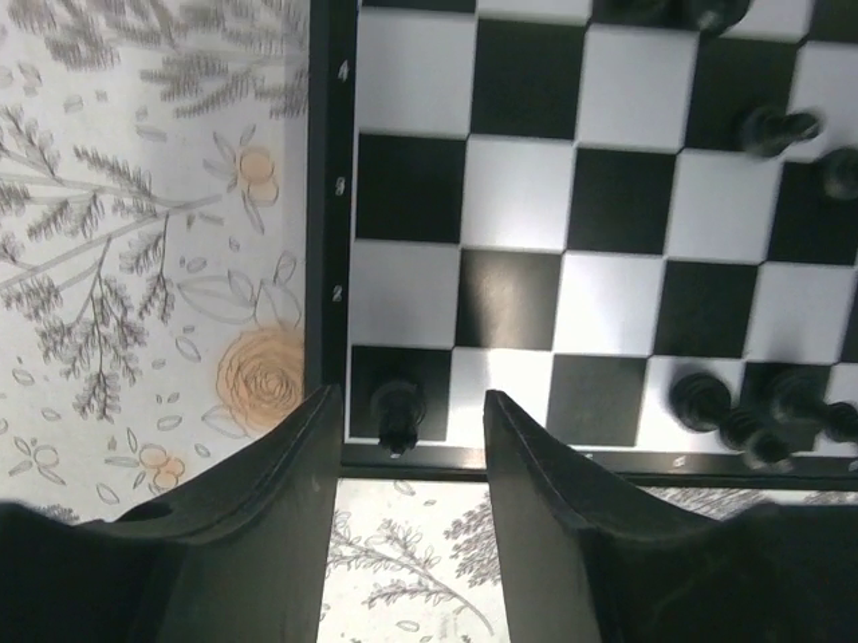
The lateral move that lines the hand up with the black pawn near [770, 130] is 0.099 m to the right.
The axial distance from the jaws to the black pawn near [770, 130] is 0.064 m.
